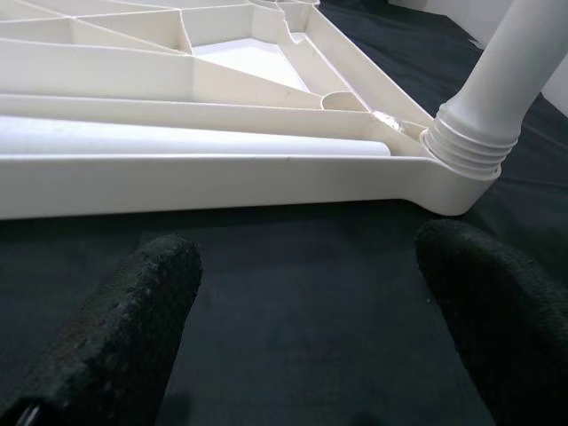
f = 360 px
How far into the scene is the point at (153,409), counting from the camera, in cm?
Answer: Estimated at 7 centimetres.
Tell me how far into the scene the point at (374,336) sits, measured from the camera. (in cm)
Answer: It's about 17 centimetres away.
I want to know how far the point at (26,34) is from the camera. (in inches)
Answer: Estimated at 9 inches.
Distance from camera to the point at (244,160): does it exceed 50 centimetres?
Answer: Nope
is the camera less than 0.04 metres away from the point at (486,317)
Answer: Nope
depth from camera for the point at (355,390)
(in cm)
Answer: I'd estimate 15 centimetres.
